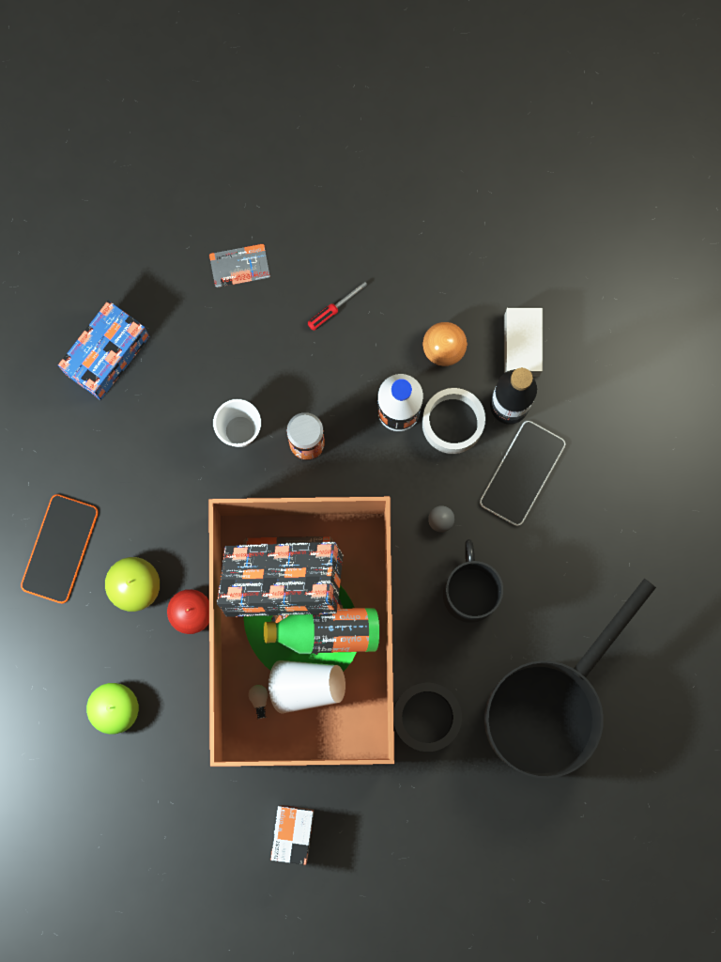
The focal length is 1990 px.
The distance from the camera to the can at (305,436) is 292 centimetres.
In this image, the depth of the pot at (553,706) is roughly 300 centimetres.
A string stretched from the cup at (237,423) to the phone at (59,549) would measure 33 centimetres.
The estimated depth of the cup at (237,423) from the camera is 305 centimetres.
